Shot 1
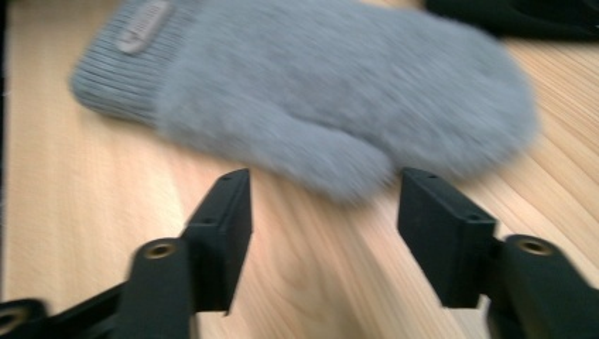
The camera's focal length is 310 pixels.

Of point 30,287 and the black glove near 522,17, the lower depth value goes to point 30,287.
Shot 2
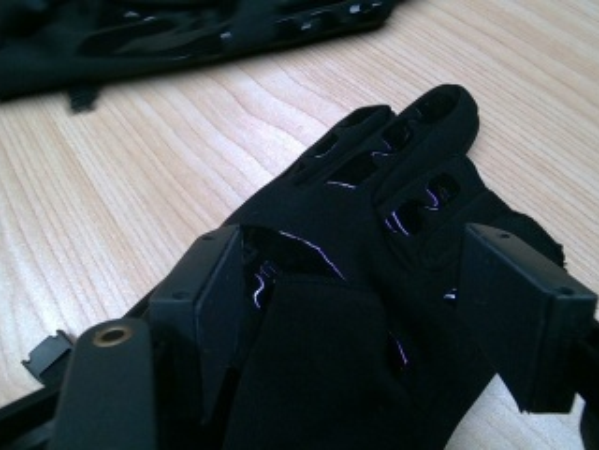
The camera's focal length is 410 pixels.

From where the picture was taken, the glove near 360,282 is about 0.122 m away.
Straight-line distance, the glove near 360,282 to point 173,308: 0.069 m.
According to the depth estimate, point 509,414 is 0.118 m from the camera.
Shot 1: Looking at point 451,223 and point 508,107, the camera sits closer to point 451,223.
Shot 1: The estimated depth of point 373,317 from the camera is 0.114 m.
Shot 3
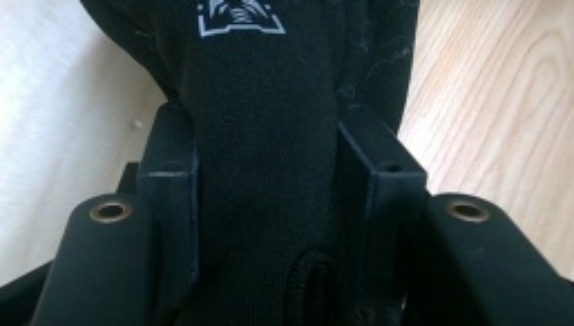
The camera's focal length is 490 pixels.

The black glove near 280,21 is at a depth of 0.094 m.
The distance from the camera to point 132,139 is 0.150 m.
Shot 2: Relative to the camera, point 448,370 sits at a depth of 0.111 m.
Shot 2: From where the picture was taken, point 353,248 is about 0.133 m away.
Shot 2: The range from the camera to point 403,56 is 0.193 m.
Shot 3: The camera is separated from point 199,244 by 0.087 m.
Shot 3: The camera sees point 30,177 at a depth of 0.138 m.
